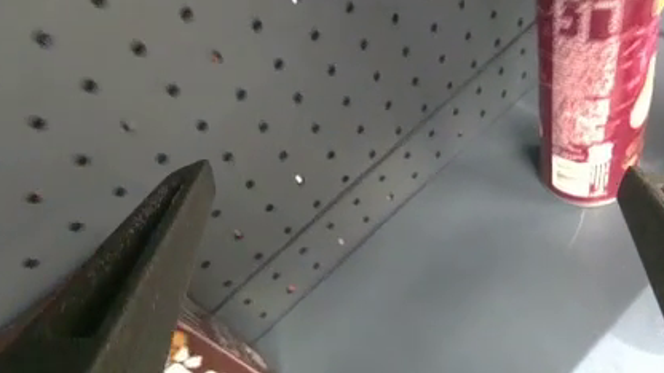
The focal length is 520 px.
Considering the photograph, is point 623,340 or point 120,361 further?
point 623,340

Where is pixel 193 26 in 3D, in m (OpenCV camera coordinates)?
(-0.060, -0.070, 0.240)

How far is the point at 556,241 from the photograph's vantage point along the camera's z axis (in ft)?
1.107

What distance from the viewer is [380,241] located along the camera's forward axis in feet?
1.262

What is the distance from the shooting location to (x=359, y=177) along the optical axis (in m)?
0.357

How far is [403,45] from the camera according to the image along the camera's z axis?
1.047 ft

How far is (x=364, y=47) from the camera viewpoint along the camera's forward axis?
30.4cm

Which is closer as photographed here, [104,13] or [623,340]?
[104,13]

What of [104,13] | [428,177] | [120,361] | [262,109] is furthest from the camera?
[428,177]

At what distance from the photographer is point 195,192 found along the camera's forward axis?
0.116 meters

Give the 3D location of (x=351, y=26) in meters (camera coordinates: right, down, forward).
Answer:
(0.011, -0.087, 0.291)

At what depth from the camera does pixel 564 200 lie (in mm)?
353

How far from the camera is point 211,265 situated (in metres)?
0.313

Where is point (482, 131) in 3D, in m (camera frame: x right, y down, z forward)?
(0.120, -0.043, 0.411)

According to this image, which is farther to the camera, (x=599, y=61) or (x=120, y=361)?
(x=599, y=61)

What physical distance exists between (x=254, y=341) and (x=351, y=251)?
0.094m

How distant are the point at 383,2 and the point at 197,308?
7.89 inches

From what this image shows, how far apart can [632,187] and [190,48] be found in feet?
0.639

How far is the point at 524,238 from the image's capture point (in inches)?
13.66

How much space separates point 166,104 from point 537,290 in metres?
0.241

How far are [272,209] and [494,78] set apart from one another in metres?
0.194

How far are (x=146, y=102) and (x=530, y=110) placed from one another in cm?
29.5

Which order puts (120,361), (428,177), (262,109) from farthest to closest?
(428,177)
(262,109)
(120,361)
